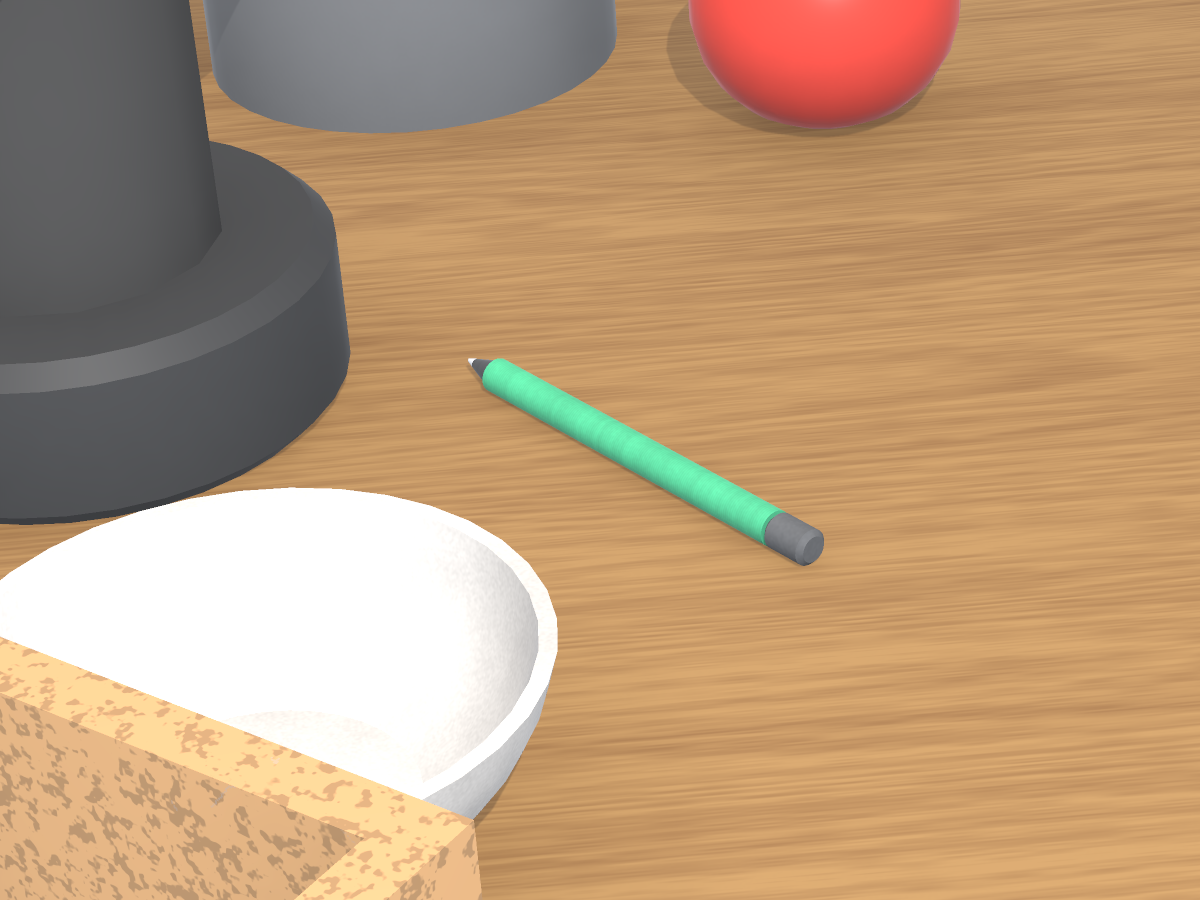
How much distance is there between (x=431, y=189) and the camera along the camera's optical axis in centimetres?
68.1

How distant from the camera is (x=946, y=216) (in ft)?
2.14

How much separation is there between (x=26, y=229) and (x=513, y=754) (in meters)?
0.17

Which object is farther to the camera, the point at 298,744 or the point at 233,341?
the point at 233,341

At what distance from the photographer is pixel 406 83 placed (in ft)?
2.30

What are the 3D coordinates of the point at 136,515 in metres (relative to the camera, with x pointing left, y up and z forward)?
(0.078, -0.011, 0.503)

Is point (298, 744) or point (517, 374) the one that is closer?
point (298, 744)

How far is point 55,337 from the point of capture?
0.56 meters

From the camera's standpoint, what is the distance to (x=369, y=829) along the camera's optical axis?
35.9 centimetres

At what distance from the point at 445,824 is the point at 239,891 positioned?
35mm

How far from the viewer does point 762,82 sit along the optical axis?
671 mm

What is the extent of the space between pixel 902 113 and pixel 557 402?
6.27 inches

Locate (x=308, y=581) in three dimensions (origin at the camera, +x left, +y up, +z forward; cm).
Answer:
(5.0, -2.2, 50.7)

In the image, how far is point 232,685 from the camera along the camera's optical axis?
1.655 ft

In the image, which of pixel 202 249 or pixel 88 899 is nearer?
pixel 88 899

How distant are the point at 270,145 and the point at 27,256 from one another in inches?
6.12

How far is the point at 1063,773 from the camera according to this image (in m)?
0.48

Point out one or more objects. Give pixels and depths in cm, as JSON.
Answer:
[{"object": "pen", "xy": [653, 461], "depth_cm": 56.0}]
